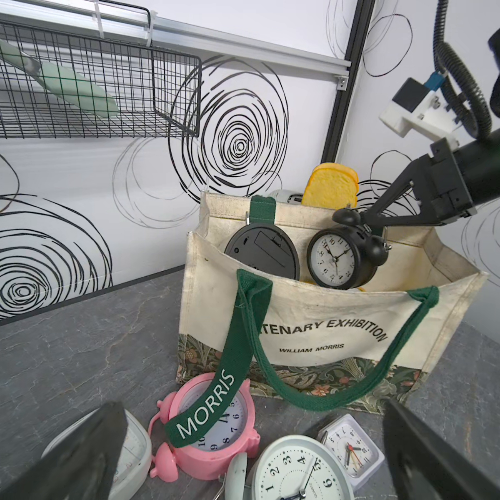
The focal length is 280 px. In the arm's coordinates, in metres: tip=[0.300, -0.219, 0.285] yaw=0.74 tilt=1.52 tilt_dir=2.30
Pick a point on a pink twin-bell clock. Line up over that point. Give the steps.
Pink twin-bell clock: pixel (203, 463)
Going straight down, the gripper lands: below the image
Gap right in the image ≈ -0.022 m
Gap up in the image ≈ 0.097 m
Image right, in the arm's axes = (cos(yaw), sin(yaw)) = (cos(0.74), sin(0.74)) = (0.738, 0.674)
Image up, in the arm's axes = (-sin(yaw), cos(yaw)) = (-0.674, 0.738)
Move = gap right · image right + gap up · image up = -0.022 · (0.738, 0.674) + 0.097 · (-0.674, 0.738) = (-0.082, 0.057) m
Target = tip + move = (0.300, -0.219) + (-0.082, 0.057) = (0.218, -0.162) m
Length of the move = √((-0.082)² + 0.057²) = 0.100 m
Already lined up (within 0.02 m)? 0.100 ≥ 0.02, so no
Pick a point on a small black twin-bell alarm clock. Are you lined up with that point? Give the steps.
Small black twin-bell alarm clock: pixel (341, 258)
Going straight down, the gripper lands: below the image
Gap right in the image ≈ 0.121 m
Gap up in the image ≈ 0.245 m
Image right, in the arm's axes = (cos(yaw), sin(yaw)) = (cos(0.74), sin(0.74)) = (0.738, 0.674)
Image up, in the arm's axes = (-sin(yaw), cos(yaw)) = (-0.674, 0.738)
Move = gap right · image right + gap up · image up = 0.121 · (0.738, 0.674) + 0.245 · (-0.674, 0.738) = (-0.076, 0.262) m
Target = tip + move = (0.300, -0.219) + (-0.076, 0.262) = (0.224, 0.043) m
Length of the move = √((-0.076)² + 0.262²) = 0.273 m
Lined up (within 0.02 m)? 0.273 ≥ 0.02, so no
